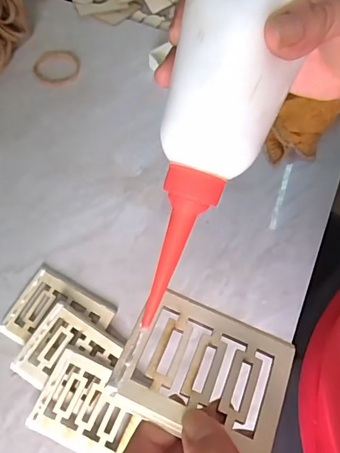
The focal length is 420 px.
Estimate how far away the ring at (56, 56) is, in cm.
48.5
